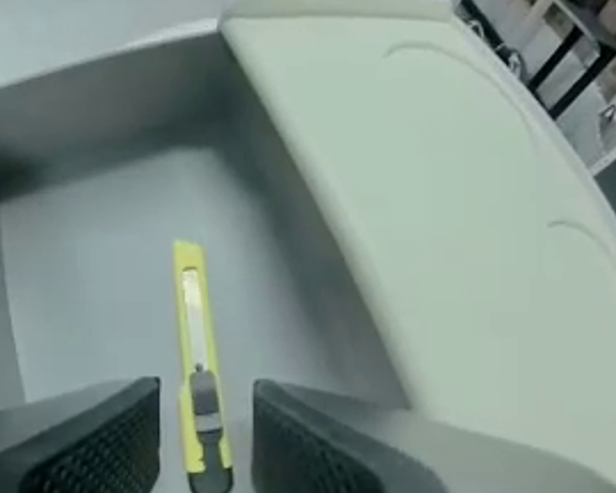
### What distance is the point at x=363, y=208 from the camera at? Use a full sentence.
Measured from the camera, the point at x=363, y=208 is 10.9 centimeters away.

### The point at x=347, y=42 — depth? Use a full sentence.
The point at x=347, y=42 lies at roughly 14.1 centimeters from the camera.

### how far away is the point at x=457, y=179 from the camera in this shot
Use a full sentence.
The photo places the point at x=457, y=179 at a depth of 12.6 centimeters.

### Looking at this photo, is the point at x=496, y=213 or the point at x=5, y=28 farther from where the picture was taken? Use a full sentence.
Measured from the camera, the farther of the point at x=496, y=213 and the point at x=5, y=28 is the point at x=5, y=28.

